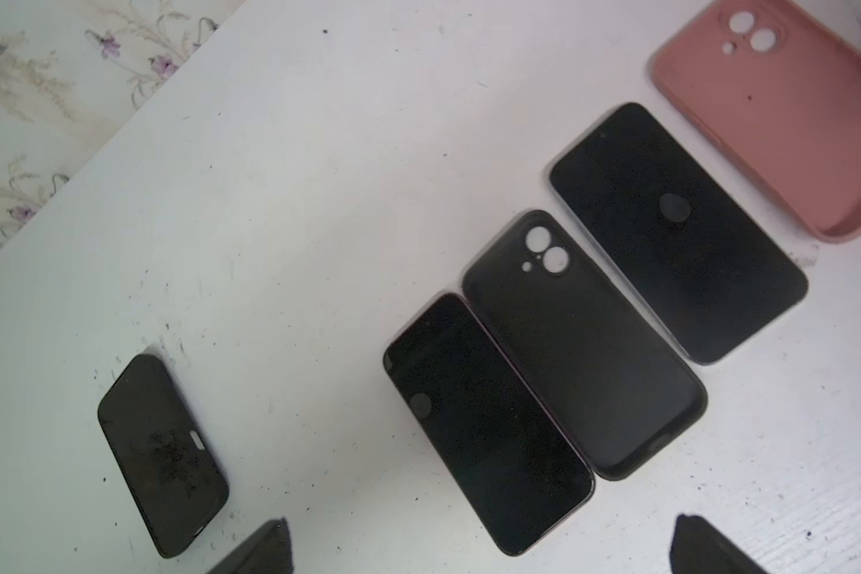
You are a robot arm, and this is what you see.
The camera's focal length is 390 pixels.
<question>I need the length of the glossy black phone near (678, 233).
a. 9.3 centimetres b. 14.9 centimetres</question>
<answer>b</answer>
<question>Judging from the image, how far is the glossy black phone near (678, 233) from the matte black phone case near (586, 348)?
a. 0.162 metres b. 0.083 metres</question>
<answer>b</answer>
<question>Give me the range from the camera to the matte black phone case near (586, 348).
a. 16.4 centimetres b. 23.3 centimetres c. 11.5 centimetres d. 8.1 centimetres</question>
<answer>b</answer>
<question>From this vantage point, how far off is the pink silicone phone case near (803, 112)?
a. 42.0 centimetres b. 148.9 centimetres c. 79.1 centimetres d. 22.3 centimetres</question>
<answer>d</answer>
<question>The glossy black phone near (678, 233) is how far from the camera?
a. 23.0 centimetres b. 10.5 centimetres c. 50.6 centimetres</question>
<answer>a</answer>
